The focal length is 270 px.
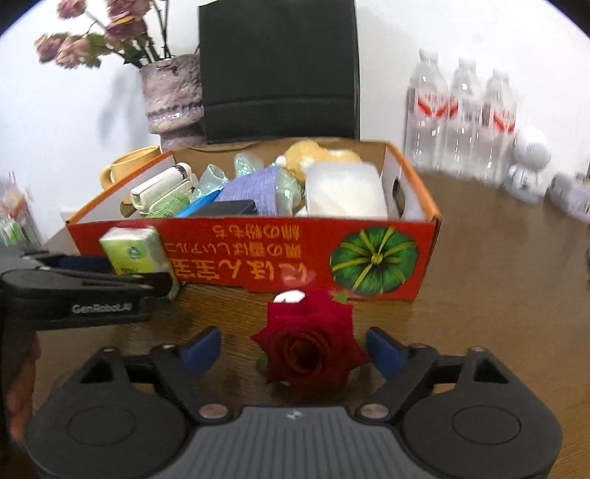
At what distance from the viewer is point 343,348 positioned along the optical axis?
129 millimetres

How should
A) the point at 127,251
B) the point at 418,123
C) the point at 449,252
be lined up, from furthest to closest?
the point at 418,123
the point at 449,252
the point at 127,251

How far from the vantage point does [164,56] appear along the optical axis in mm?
342

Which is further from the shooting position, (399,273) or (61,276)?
(399,273)

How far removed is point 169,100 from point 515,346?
58.0 cm

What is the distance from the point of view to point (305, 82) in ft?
1.09

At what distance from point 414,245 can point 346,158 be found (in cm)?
18.3

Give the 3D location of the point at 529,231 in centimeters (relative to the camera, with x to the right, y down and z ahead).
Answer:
(32.3, -4.7, 27.6)

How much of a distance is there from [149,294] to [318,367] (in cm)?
9.9

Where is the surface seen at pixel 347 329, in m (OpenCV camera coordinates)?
(0.026, 0.032, 0.134)

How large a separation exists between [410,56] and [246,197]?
1.275 ft

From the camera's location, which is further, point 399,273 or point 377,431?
point 399,273

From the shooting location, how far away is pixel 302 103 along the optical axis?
354 mm

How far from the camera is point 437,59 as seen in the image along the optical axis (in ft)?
1.01

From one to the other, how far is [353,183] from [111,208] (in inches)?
10.53

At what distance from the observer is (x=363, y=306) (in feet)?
0.65

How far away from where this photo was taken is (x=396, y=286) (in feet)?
0.61

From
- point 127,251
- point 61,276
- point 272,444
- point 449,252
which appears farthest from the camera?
point 449,252

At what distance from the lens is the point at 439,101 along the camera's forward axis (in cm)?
34.0

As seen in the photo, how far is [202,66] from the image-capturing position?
34.4 centimetres

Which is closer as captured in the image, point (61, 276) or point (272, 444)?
point (272, 444)

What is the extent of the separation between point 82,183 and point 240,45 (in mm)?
808

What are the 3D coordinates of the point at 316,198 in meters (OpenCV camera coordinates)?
(0.016, -0.052, 0.208)
